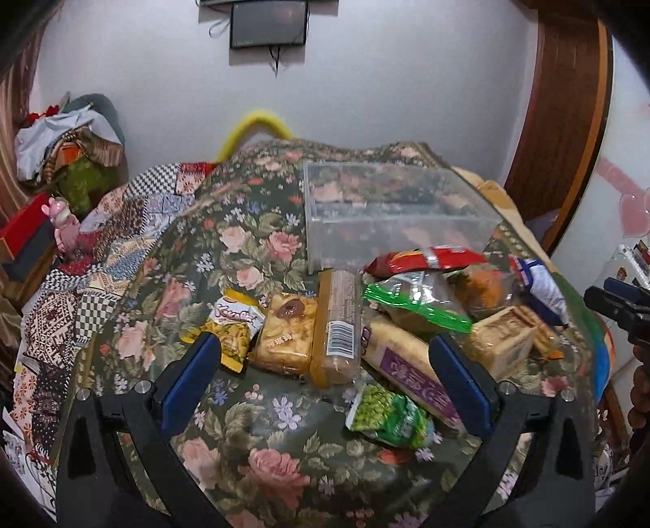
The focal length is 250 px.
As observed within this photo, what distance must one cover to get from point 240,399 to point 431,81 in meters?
1.858

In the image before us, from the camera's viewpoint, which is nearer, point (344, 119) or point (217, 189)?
point (217, 189)

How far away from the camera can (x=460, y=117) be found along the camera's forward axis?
1.437 metres

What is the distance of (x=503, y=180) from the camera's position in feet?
6.034

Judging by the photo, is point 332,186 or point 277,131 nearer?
point 332,186

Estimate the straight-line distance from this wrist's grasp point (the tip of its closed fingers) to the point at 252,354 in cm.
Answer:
9.7

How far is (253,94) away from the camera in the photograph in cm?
112.8

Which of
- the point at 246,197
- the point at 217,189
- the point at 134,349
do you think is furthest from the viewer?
the point at 217,189

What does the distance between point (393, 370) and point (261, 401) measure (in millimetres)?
110

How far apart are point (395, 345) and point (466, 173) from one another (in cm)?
58.9

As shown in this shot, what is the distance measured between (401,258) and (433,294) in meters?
0.039

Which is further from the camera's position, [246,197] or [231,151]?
[231,151]

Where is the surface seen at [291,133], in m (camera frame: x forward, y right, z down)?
(1.348, -0.206, -0.775)

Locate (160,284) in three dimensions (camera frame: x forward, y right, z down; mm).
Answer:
(293, -230, 31)

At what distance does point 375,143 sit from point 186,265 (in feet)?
5.105

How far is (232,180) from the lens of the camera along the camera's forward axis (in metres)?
0.486

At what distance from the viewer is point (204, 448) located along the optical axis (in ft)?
0.475

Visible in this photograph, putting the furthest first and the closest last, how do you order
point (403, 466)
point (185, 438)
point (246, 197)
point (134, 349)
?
point (246, 197), point (134, 349), point (185, 438), point (403, 466)

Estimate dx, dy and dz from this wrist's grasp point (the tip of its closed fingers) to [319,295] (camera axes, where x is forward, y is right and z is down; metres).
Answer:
(0.104, -0.006, -0.003)

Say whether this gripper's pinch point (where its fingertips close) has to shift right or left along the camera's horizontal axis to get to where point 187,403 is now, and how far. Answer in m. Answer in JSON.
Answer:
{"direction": "left", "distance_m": 0.051}

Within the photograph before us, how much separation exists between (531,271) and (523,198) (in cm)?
217.0

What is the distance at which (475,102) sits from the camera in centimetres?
135.4

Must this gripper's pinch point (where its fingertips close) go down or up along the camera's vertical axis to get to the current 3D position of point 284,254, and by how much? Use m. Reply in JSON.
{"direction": "up", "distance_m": 0.045}

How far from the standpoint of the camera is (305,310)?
0.224 m

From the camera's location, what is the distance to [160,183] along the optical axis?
0.715 meters

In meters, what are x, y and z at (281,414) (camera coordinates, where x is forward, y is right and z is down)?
(0.172, -0.036, 0.122)

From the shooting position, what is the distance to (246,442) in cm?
14.8
